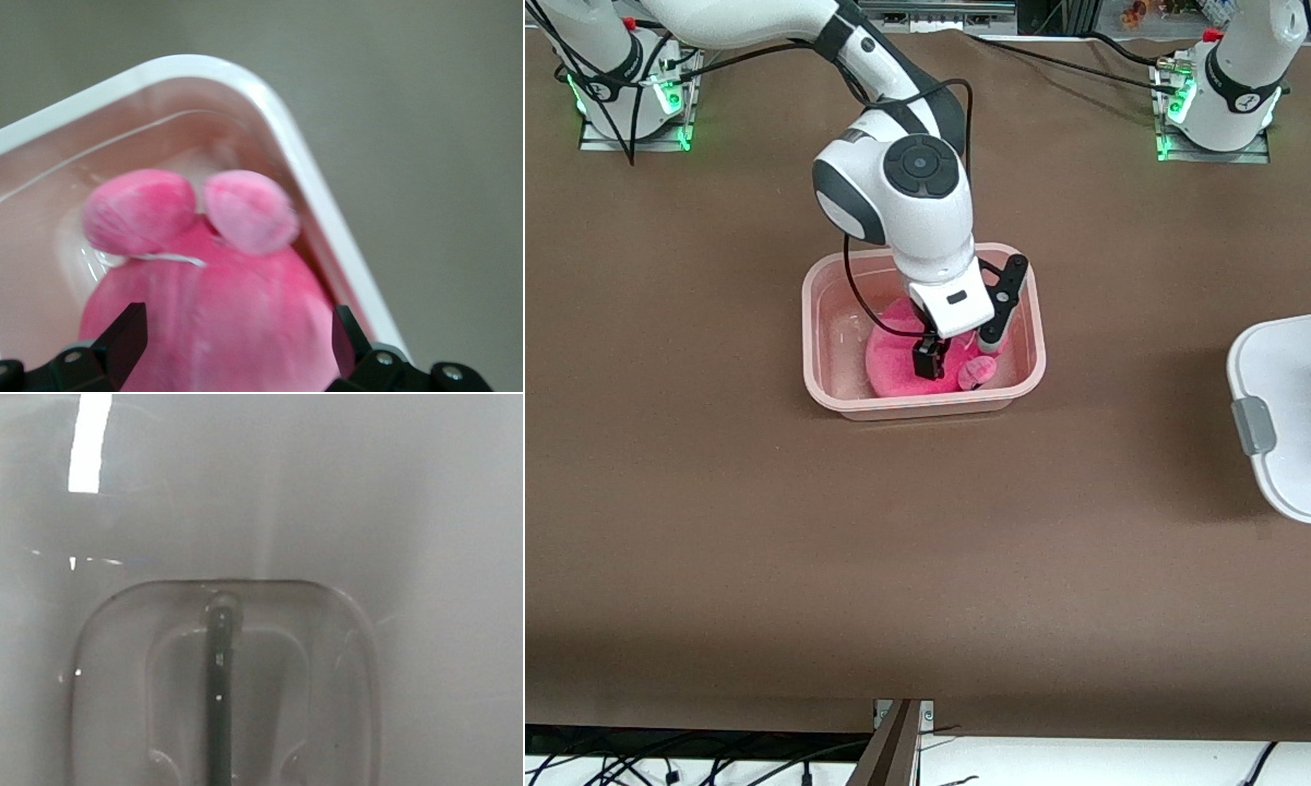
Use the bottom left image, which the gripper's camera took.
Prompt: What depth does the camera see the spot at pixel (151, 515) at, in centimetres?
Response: I'd say 18.8 centimetres.

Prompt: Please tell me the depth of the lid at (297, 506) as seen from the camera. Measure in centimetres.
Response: That's 19.9 centimetres.

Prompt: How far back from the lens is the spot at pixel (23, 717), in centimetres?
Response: Somewhere near 18.4 centimetres.

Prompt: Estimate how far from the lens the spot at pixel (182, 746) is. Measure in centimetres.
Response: The camera is 18.7 centimetres from the spot at pixel (182, 746).

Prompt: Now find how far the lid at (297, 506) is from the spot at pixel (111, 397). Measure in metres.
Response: Around 0.071 metres.

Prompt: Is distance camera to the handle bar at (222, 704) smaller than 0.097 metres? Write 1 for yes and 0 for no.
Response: 0

